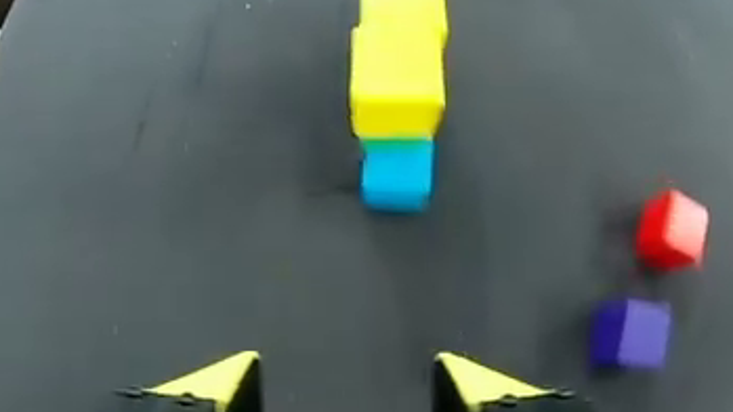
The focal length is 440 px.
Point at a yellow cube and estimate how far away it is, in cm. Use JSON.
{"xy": [398, 93], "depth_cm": 14.3}
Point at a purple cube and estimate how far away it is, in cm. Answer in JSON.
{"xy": [631, 328], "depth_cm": 17.0}
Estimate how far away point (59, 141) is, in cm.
24.6
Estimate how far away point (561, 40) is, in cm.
25.0
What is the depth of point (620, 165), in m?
0.224
